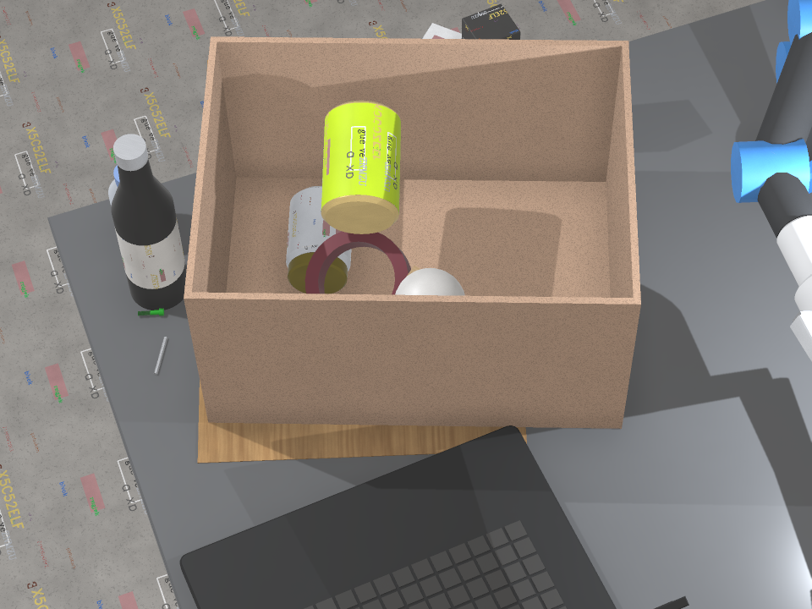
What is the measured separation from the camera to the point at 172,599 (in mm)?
2676

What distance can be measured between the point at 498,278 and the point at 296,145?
24.8cm

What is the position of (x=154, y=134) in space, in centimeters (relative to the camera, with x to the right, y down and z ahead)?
(-39.4, -26.6, 310.8)

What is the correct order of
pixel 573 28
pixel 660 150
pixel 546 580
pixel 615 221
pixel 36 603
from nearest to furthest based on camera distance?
pixel 546 580 < pixel 615 221 < pixel 660 150 < pixel 36 603 < pixel 573 28

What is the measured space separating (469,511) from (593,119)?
0.42 m

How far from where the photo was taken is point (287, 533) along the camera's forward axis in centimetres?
184.5

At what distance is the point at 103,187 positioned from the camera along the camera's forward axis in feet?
10.02

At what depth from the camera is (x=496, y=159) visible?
204.4 cm

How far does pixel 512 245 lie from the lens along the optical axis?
2.03 meters

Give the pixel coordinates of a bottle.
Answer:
(146, 229)

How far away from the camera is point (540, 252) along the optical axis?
202.4cm

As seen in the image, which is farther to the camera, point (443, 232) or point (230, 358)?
point (443, 232)

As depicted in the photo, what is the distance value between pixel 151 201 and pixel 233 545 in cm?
33.1

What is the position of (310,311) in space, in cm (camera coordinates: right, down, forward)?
(-8.4, 0.6, 175.3)

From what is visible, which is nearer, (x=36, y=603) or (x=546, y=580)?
(x=546, y=580)

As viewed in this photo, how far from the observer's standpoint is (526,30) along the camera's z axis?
10.542 ft

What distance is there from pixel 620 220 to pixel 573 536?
0.30 m

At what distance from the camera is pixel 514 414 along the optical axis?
1.90 meters
